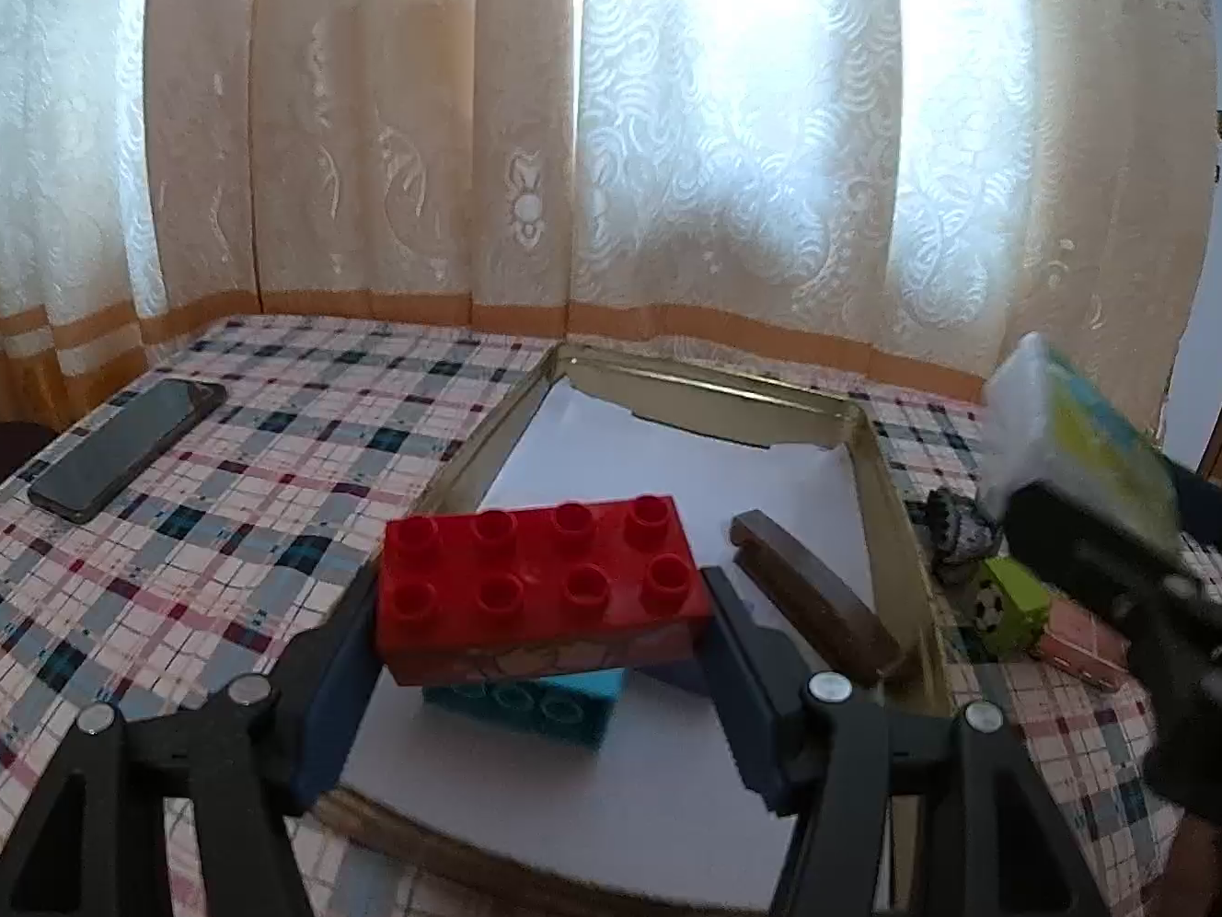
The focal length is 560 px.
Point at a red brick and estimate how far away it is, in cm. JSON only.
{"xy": [542, 587], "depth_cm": 10.0}
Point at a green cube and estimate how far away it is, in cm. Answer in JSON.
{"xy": [1008, 603], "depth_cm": 18.6}
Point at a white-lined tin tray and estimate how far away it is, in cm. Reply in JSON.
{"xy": [892, 514], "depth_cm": 22.2}
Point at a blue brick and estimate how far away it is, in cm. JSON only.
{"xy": [528, 704], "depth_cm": 16.2}
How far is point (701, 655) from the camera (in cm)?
9.9
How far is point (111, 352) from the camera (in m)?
0.525
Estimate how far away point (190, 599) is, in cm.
21.0
